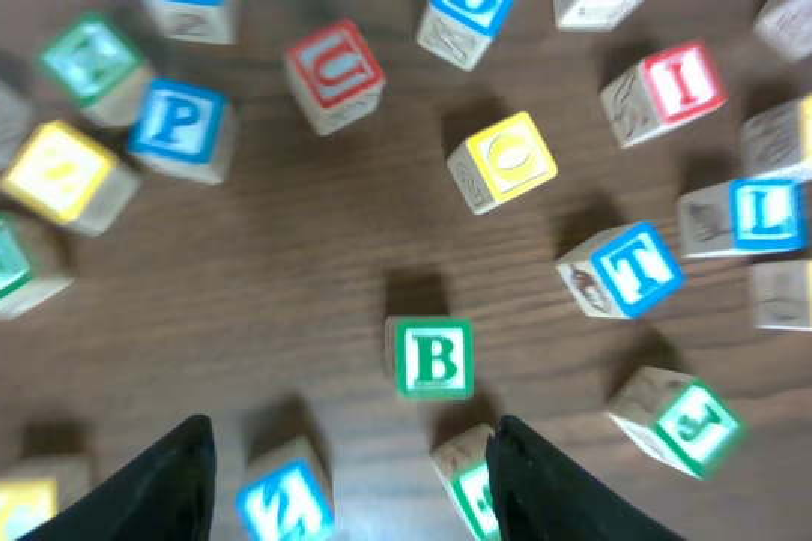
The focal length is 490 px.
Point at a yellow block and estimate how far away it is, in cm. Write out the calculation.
Location: (505, 148)
Endpoints: (496, 125), (528, 189)
Span in pixels = sqrt((528 - 496)^2 + (189 - 125)^2) = 72 px
Physical span: about 2.9 cm
Distance from the camera = focal length * physical span / span in pixels = 490 * 2.9 / 72 = 19.7 cm
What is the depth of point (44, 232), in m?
0.203
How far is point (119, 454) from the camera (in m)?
0.207
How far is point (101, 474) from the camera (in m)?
0.205
